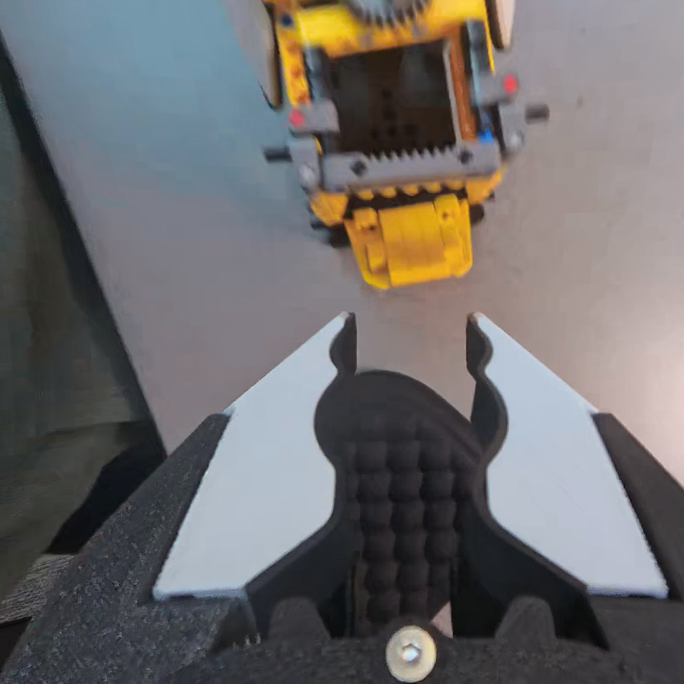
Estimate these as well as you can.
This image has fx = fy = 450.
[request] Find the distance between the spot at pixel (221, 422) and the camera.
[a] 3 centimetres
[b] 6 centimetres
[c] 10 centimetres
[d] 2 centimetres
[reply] [c] 10 centimetres
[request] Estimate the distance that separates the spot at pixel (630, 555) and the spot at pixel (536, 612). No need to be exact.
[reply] 2 centimetres
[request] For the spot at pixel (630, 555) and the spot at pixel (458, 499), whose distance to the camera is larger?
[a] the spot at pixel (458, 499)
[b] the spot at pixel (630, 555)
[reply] [a] the spot at pixel (458, 499)
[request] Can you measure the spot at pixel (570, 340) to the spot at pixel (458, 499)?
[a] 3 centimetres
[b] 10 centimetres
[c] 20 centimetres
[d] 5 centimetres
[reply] [b] 10 centimetres
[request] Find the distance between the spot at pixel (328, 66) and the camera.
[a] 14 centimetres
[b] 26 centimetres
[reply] [a] 14 centimetres
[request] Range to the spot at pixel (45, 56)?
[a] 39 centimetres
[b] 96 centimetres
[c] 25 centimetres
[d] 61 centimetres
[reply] [c] 25 centimetres
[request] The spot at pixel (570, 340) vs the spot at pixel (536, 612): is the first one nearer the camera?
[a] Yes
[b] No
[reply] [b] No
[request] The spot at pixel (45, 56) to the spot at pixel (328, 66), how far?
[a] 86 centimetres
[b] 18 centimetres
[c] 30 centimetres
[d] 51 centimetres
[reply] [b] 18 centimetres
